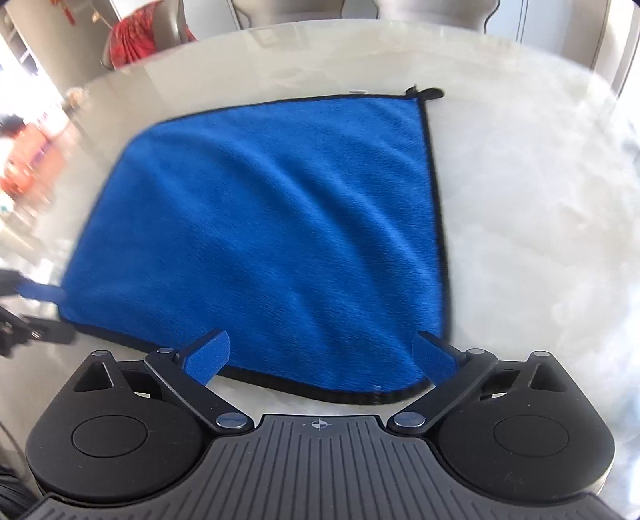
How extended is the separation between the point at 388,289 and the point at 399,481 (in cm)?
14.4

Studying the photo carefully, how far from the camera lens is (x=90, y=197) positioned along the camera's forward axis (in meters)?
0.288

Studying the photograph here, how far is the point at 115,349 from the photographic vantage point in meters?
0.196

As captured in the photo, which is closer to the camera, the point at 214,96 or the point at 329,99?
the point at 329,99

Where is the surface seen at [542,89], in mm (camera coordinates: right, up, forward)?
(281, 227, 253)

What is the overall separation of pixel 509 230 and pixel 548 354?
13.8 centimetres

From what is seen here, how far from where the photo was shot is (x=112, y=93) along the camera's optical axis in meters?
0.451

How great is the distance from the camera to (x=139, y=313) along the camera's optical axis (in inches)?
7.84

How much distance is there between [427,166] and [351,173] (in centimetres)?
6.1

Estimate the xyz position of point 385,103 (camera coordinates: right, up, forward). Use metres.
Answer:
(0.062, 0.159, 0.256)

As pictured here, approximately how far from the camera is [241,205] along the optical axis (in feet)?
0.736

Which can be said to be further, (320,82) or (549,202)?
(320,82)

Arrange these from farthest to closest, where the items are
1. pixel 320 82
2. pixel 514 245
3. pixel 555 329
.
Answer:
pixel 320 82
pixel 514 245
pixel 555 329

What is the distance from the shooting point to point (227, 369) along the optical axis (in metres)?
0.175

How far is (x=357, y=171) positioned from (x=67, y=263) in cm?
32.3

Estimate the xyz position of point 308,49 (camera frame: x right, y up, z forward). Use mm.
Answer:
(-19, 302, 337)

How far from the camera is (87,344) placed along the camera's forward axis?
0.202 m

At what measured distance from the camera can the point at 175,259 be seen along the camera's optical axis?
0.699 feet

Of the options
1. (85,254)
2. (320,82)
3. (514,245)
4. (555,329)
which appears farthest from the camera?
(320,82)

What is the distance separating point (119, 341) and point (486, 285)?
27.3 cm

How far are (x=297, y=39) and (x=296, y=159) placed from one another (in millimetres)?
294

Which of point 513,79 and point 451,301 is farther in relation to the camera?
point 513,79

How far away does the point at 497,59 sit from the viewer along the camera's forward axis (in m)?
0.285
